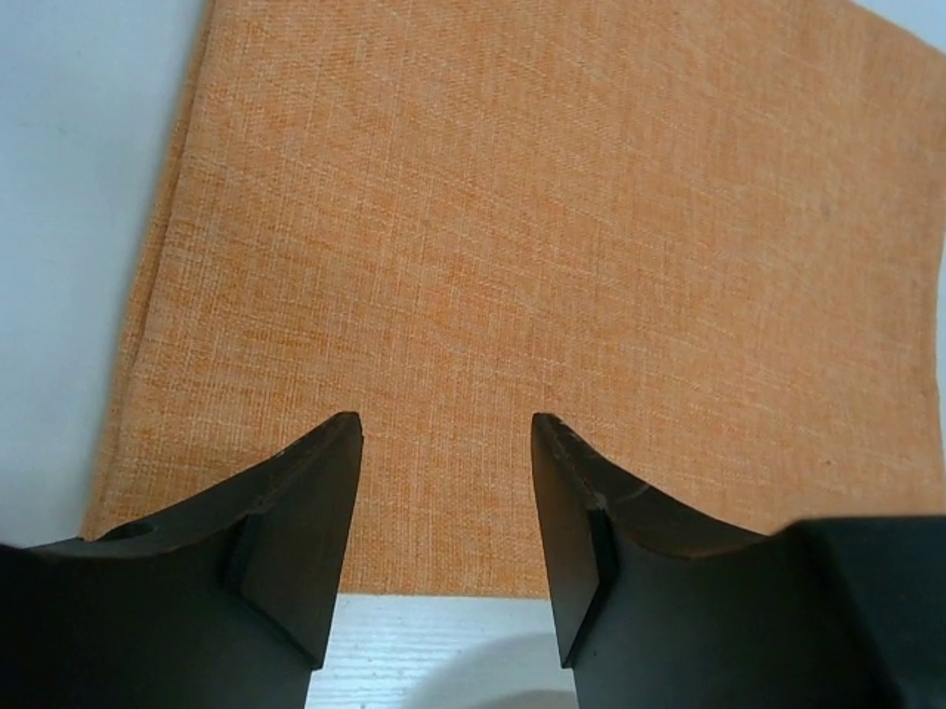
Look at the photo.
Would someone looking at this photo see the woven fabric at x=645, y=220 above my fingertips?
Yes.

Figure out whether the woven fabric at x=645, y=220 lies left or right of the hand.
Right, judging by the image.

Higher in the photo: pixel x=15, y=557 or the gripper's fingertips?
In the photo, the gripper's fingertips appear higher than pixel x=15, y=557.

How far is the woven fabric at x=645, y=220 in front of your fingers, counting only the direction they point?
Looks like 15.7 centimetres.

